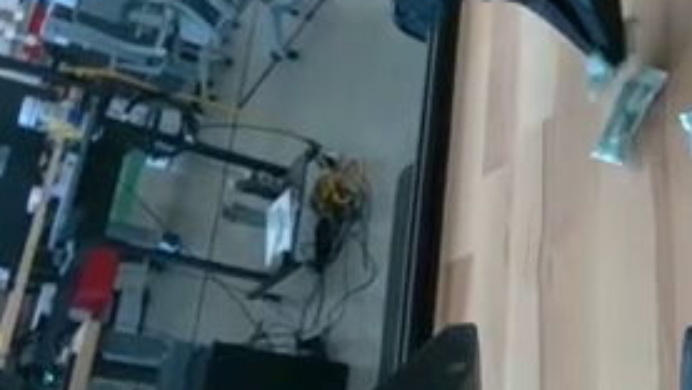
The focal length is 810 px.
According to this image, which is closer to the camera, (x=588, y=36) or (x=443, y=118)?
(x=588, y=36)

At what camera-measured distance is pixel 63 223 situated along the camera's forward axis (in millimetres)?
3375

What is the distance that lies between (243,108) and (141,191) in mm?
735

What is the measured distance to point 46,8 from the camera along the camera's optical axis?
4.424 meters

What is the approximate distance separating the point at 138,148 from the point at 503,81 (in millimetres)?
3085

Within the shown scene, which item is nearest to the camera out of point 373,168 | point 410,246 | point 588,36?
point 588,36

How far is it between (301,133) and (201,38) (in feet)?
2.635

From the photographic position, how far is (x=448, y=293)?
1.869 feet

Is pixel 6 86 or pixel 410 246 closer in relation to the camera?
pixel 410 246

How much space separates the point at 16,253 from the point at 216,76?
1.433 m

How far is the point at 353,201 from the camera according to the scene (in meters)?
3.337

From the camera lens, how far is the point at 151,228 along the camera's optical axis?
3.700 m

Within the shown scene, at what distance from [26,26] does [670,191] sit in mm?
4428

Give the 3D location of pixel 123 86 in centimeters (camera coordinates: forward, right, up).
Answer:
(358.4, -88.4, 44.3)

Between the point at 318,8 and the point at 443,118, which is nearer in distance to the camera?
the point at 443,118

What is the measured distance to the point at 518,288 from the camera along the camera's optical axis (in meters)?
0.488

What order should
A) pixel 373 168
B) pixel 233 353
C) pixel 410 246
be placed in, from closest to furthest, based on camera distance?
pixel 410 246 → pixel 233 353 → pixel 373 168

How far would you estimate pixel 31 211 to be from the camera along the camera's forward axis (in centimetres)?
332.9

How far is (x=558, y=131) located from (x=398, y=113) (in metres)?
2.665

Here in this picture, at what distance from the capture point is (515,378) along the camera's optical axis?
46.6cm

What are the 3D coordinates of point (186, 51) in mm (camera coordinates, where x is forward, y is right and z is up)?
(4310, -768, 715)

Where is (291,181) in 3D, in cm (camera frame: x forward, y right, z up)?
(360.5, -21.6, 5.6)

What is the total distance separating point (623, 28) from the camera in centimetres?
41.8
